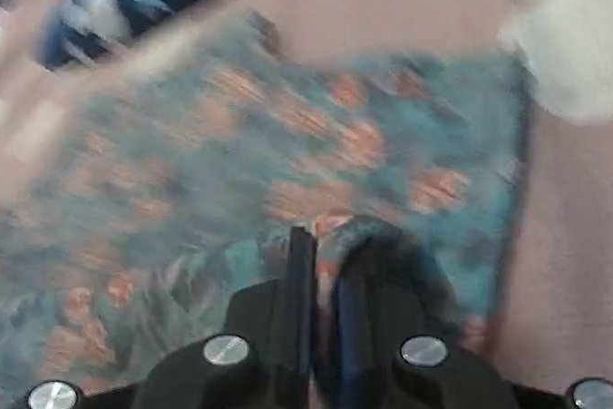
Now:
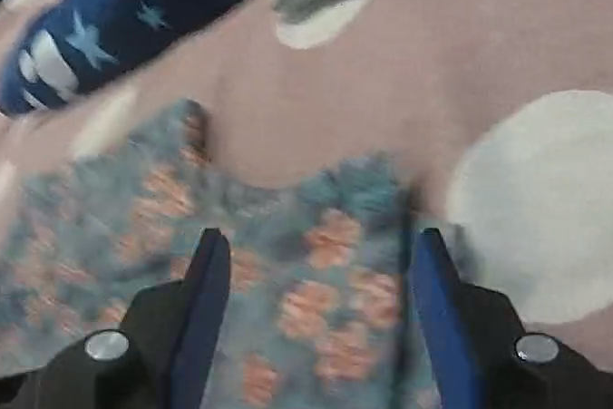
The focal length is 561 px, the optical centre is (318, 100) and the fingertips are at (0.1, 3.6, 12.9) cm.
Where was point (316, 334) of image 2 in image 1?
[402, 171]
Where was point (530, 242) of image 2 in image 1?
[569, 66]
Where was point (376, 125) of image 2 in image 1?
[435, 9]
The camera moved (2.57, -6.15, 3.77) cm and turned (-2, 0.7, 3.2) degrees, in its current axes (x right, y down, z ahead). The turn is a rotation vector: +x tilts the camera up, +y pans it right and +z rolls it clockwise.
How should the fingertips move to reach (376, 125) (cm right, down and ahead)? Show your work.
Match in image 1: (435, 9)
Lens distortion: small
Corrected for the turn = (435, 9) rotated by (2, -0.7, -3.2) degrees = (423, -17)
Disparity in y = -17 - 125 = -142 px
Pixels from centre = -17 - 100 = -117 px
Depth = (focal length · move down - pixels from centre · move ahead) / disparity = (561 · (-6.15) - (-117) · 3.77) / (-142) = (-3450.15 - (-441.09)) / (-142) = -3009.06 / (-142) = 21.2 cm
Right of the camera = (x - centre x) · depth / focal length = (376 - 318) · 21.2 / 561 = 2.2 cm
Down from the camera = (y - centre y) · depth / focal length = (125 - 100) · 21.2 / 561 = 0.9 cm
From the fingertips = (right, down, depth) - fingertips = (2.2, 0.9, 21.2) - (0.1, 3.6, 12.9) = (2.1, -2.7, 8.3) cm
Is that point where the fingertips would close? no
